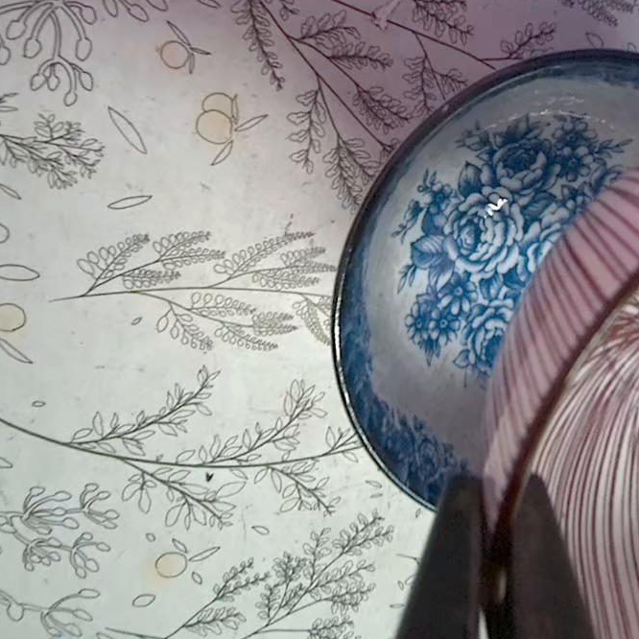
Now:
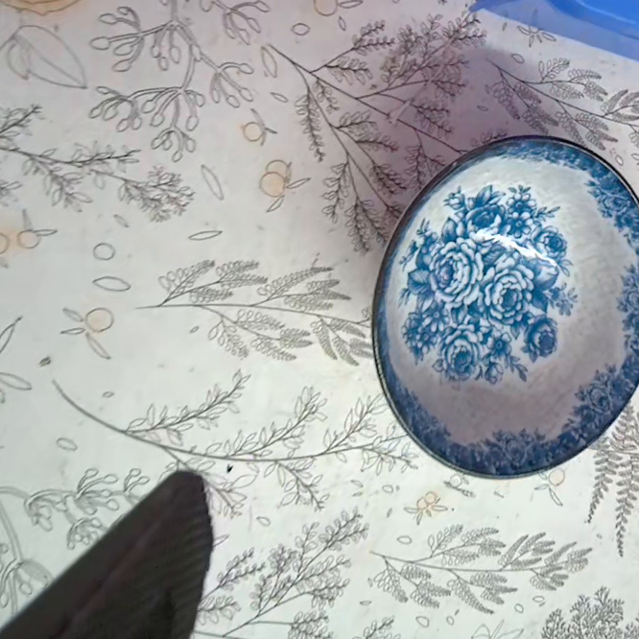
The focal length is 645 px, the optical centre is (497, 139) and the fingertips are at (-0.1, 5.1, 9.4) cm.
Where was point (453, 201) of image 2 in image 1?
[471, 140]
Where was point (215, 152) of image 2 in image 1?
[124, 87]
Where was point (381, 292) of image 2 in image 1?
[353, 276]
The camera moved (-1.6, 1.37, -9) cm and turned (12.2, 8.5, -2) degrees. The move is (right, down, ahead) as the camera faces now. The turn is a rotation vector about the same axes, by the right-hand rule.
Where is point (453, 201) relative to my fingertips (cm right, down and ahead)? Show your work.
Match in image 1: (471, 140)
Lens distortion: small
Without the rotation = (471, 140) rotated by (-12.2, -8.5, 2) degrees = (369, 278)
Disparity in x = 369 - 453 = -84 px
Pixels from centre = 369 - 497 = -128 px
Depth = (focal length · move right - pixels from centre · move ahead) / disparity = (645 · (-1.6) - (-128) · (-9)) / (-84) = (-1032 - 1152) / (-84) = -2184 / (-84) = 26.0 cm
Right of the camera ≈ -1.8 cm
Down from the camera ≈ 2.3 cm
Offset = (right, down, depth) - fingertips = (-1.8, 2.3, 26.0) - (-0.1, 5.1, 9.4) = (-1.7, -2.8, 16.6) cm
Between the fingers? no
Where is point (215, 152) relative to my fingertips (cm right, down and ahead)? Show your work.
Match in image 1: (124, 87)
Lens distortion: small
Without the rotation = (124, 87) rotated by (-12.2, -8.5, 2) degrees = (-19, 211)
Disparity in x = -19 - 215 = -234 px
Pixels from centre = -19 - 497 = -516 px
Depth = (focal length · move right - pixels from centre · move ahead) / disparity = (645 · (-1.6) - (-516) · (-9)) / (-234) = (-1032 - 4644) / (-234) = -5676 / (-234) = 24.3 cm
Right of the camera = (x - centre x) · depth / focal length = (215 - 497) · 24.3 / 645 = -10.6 cm
Down from the camera = (y - centre y) · depth / focal length = (152 - 139) · 24.3 / 645 = 0.5 cm
Offset = (right, down, depth) - fingertips = (-10.6, 0.5, 24.3) - (-0.1, 5.1, 9.4) = (-10.5, -4.6, 14.9) cm
Between the fingers? no
